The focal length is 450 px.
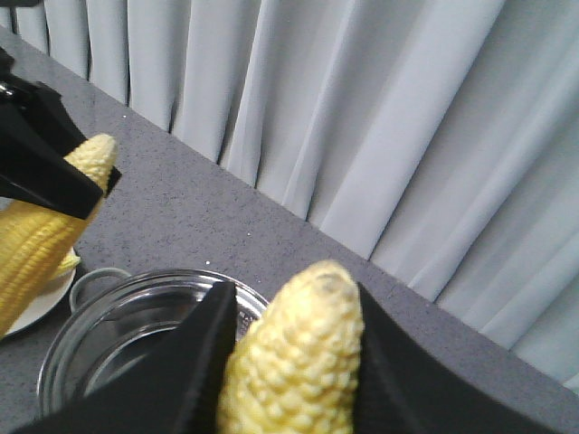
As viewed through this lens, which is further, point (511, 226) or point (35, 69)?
point (35, 69)

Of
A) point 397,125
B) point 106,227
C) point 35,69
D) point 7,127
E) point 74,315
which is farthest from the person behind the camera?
point 35,69

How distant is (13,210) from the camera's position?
268 mm

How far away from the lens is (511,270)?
0.65 meters

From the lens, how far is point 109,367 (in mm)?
467

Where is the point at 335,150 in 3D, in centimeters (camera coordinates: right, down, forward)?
(6.9, -8.4, 71.2)

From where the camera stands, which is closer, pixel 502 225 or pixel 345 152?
pixel 502 225

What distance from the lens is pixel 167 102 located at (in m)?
0.87

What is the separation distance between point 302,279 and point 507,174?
20.96 inches

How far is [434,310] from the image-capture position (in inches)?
28.00

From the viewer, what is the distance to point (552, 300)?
0.61 meters

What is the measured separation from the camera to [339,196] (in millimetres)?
731

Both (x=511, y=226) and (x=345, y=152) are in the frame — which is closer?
(x=511, y=226)

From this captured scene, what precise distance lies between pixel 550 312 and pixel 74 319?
0.60 metres

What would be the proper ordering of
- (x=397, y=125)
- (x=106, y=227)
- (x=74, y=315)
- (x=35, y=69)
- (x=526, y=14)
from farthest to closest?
(x=35, y=69), (x=106, y=227), (x=397, y=125), (x=526, y=14), (x=74, y=315)

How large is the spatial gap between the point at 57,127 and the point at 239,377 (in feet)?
0.80

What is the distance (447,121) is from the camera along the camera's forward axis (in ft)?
1.96

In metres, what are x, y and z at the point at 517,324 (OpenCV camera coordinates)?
(0.328, 0.175, 0.660)

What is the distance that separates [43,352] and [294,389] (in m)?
0.54

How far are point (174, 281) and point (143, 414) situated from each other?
45.0 cm

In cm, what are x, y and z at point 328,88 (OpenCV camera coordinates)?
(5.2, -16.1, 62.7)

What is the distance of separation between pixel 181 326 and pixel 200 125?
773 millimetres

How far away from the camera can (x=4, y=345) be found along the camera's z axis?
0.52 metres
